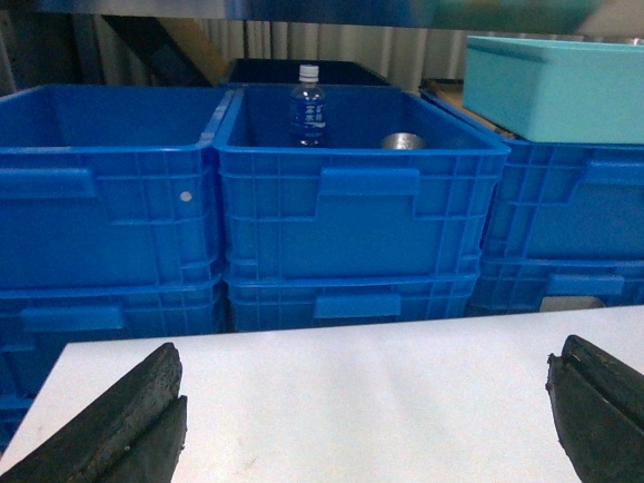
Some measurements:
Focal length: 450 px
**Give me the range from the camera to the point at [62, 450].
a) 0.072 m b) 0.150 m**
a)

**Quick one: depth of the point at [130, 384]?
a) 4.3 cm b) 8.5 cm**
b)

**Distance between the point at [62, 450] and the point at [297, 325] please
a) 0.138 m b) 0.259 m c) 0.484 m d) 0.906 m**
c)

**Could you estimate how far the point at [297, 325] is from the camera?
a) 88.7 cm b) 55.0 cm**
b)

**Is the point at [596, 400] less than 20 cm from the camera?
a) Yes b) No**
a)

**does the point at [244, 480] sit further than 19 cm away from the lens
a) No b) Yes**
b)

